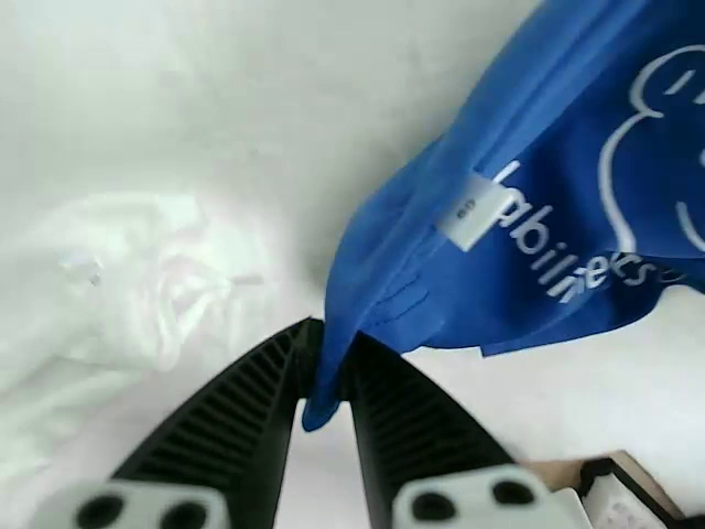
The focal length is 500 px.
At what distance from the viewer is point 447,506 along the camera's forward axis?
7.4 centimetres

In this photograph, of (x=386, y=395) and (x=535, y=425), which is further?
(x=535, y=425)

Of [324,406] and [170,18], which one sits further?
[170,18]

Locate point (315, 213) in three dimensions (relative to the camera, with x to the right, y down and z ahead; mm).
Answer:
(-17, -24, 230)

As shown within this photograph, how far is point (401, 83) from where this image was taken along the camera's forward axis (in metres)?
0.208

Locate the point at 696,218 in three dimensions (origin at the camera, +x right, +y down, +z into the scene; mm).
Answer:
(129, -17, 187)

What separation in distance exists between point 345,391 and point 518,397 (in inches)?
6.52

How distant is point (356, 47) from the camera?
20.4cm

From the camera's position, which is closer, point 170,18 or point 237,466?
point 237,466

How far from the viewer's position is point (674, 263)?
0.212 metres

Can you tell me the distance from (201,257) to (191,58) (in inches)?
3.48

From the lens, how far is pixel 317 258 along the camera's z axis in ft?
0.779

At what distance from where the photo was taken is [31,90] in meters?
0.218

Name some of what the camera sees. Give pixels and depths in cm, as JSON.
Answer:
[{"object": "blue shirt", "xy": [529, 220], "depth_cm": 20.4}]

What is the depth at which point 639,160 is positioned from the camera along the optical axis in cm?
18.5

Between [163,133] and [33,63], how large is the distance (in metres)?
0.061

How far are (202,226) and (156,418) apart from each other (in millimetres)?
102

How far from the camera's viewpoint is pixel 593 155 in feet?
0.617
